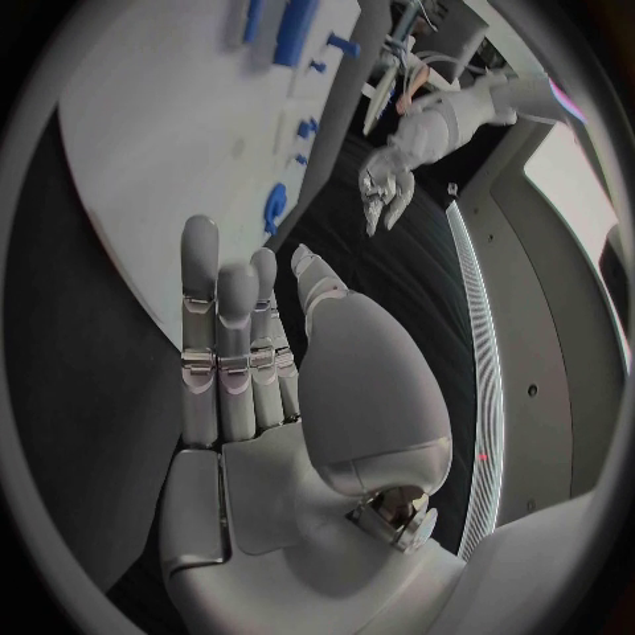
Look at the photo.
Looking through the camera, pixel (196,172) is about 107 mm away.
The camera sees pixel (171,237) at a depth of 115 mm.
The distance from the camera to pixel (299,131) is 224 mm.
